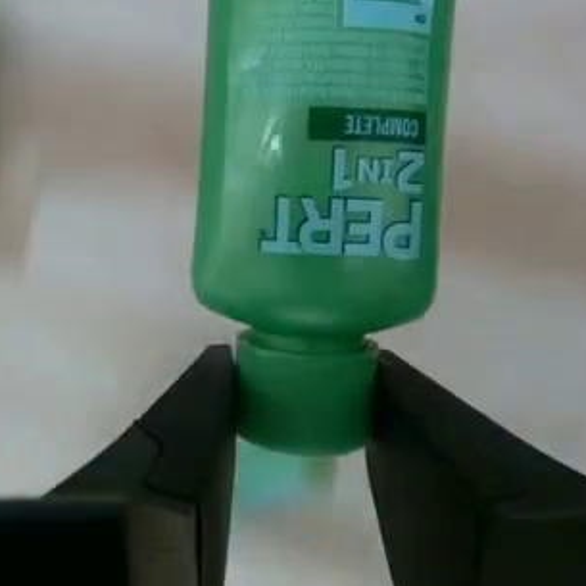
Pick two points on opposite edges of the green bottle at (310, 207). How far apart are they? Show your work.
Actual size ≈ 3.4 cm
Endpoints: (198, 202), (439, 214)
Apparent size = √((439 − 198)² + (214 − 202)²) = 241 px
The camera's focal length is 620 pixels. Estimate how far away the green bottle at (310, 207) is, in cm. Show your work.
Depth = focal length × actual size ÷ apparent size = 620 × 3.4 ÷ 241 = 8.7 cm
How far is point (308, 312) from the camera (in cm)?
8.5
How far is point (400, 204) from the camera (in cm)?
8.4
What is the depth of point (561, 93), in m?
0.173
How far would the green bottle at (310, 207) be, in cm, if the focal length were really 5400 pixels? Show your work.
Depth = focal length × actual size ÷ apparent size = 5400 × 3.4 ÷ 241 = 76.2 cm
